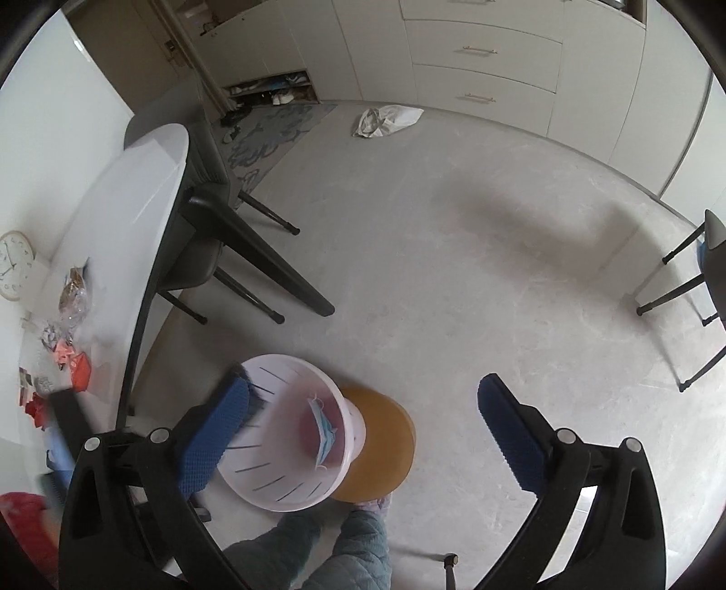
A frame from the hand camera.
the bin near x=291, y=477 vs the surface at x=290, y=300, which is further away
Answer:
It's the surface at x=290, y=300.
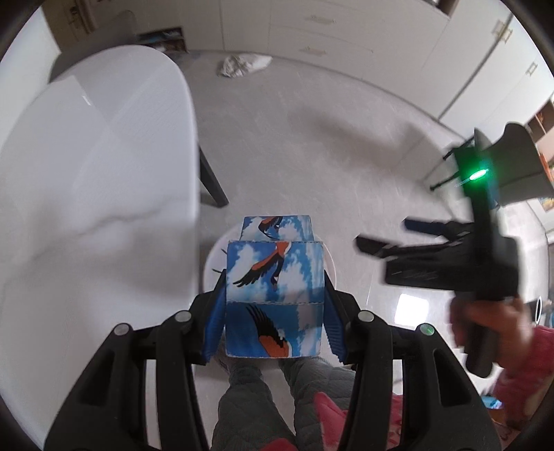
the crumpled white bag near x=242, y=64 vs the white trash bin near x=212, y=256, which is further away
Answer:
It's the crumpled white bag.
